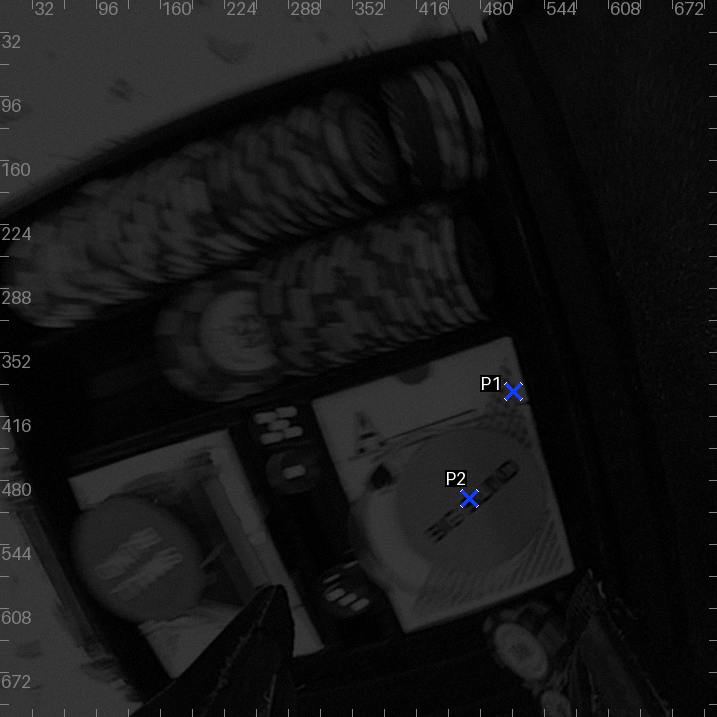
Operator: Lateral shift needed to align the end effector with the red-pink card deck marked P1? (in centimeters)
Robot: right 2.8 centimeters
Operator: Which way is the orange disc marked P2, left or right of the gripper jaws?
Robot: right
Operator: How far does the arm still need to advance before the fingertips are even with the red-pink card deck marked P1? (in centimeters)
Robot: around 8.4 centimeters
